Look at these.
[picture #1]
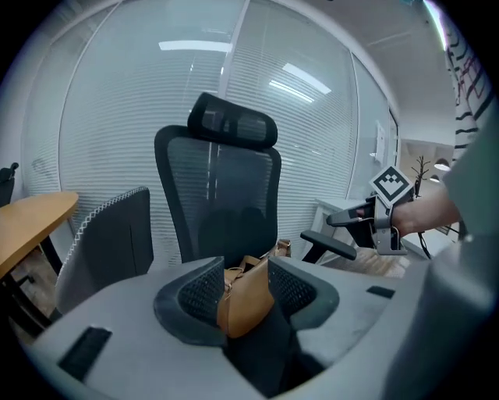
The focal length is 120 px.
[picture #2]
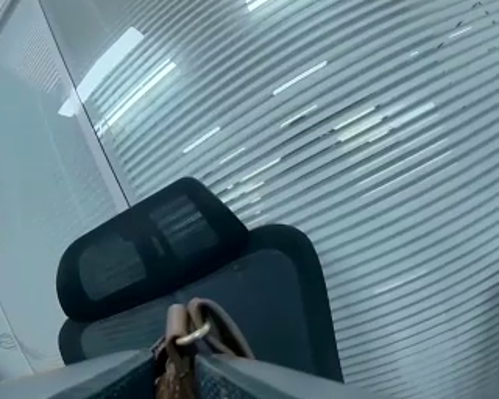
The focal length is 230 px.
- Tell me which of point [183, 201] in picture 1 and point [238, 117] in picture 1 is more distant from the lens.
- Point [238, 117] in picture 1
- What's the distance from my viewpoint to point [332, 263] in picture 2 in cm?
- 42 cm
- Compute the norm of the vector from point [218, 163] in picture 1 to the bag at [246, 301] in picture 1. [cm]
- 43 cm
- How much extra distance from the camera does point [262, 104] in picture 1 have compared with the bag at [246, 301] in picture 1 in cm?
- 25 cm
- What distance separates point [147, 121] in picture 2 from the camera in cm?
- 48 cm
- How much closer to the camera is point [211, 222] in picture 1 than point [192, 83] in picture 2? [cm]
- 8 cm
